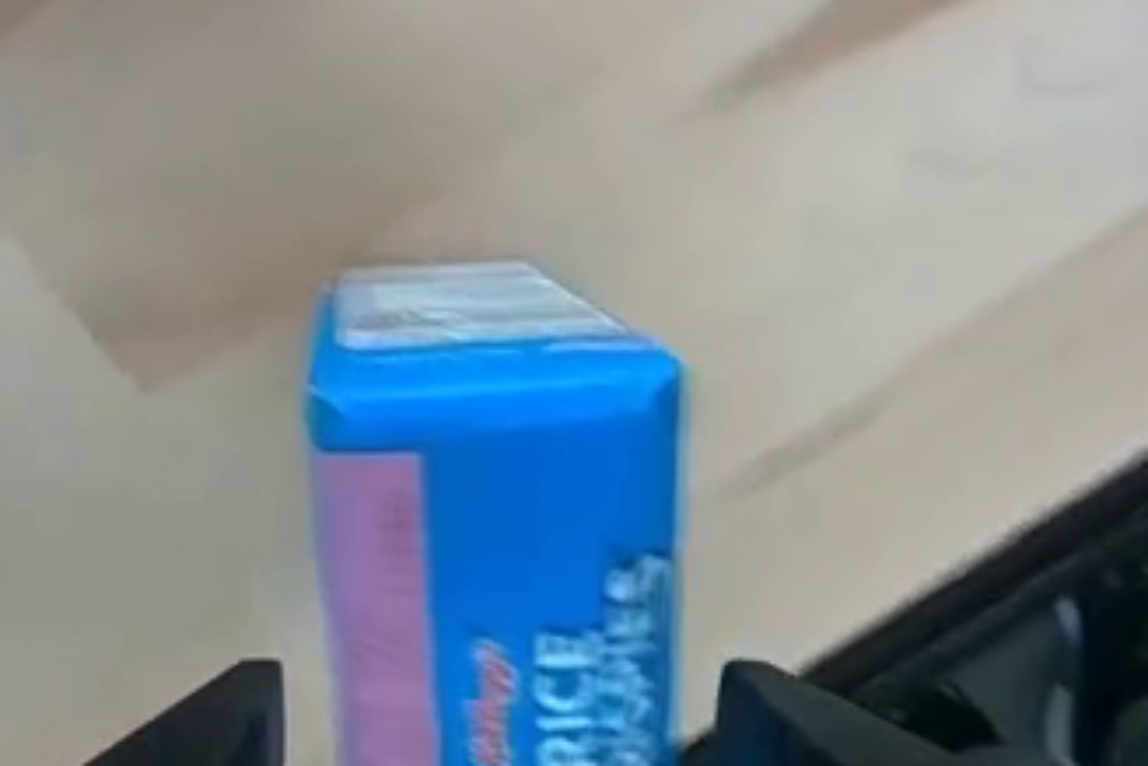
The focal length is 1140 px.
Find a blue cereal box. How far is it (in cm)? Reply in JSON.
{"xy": [488, 393], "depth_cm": 12.0}
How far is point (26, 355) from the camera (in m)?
0.240
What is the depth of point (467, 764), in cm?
13.0
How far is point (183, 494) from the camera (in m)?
0.251
